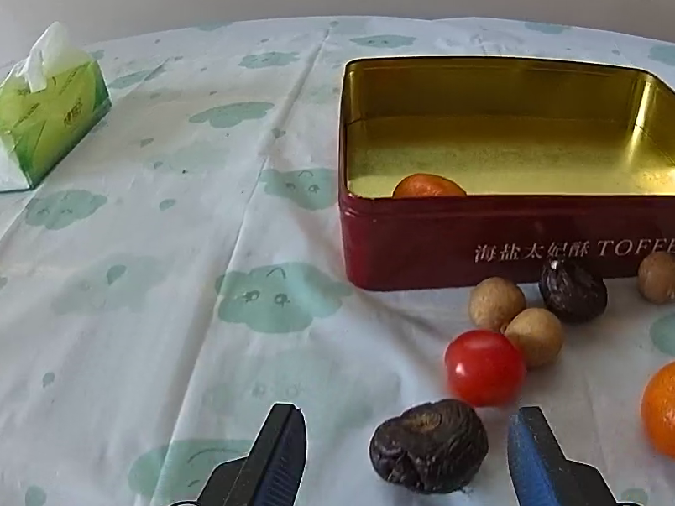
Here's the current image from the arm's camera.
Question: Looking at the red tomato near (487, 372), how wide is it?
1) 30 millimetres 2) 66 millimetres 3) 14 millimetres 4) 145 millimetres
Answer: 1

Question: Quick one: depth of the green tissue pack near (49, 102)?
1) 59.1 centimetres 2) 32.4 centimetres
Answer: 2

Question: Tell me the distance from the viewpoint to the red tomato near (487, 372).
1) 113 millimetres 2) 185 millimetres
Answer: 2

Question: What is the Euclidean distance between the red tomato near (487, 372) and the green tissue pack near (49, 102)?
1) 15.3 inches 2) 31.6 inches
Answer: 1

